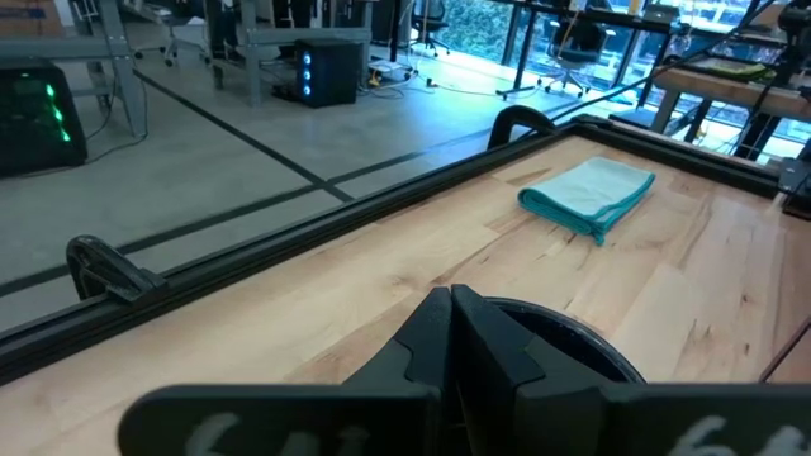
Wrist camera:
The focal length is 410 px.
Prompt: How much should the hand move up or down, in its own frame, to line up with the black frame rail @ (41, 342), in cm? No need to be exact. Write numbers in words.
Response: Eight centimetres down

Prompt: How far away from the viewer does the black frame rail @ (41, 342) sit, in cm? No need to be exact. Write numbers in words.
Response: Twenty-two centimetres

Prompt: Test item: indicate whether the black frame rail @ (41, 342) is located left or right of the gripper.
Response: Left

